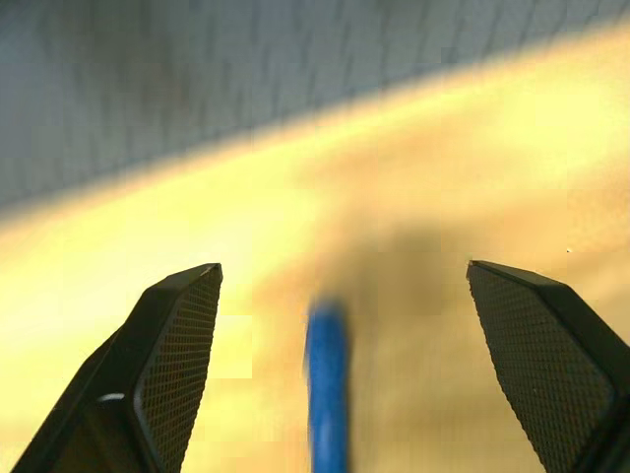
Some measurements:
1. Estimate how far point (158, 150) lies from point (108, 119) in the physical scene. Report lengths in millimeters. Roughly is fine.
It's about 38 mm.
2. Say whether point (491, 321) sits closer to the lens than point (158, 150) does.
Yes
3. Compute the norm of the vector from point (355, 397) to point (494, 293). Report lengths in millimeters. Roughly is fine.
About 116 mm.
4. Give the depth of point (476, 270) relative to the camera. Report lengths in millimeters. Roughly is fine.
Roughly 103 mm.
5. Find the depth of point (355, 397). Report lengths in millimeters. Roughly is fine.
Roughly 186 mm.
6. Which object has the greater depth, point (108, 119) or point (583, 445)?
My answer is point (108, 119).
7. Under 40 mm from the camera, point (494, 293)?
No
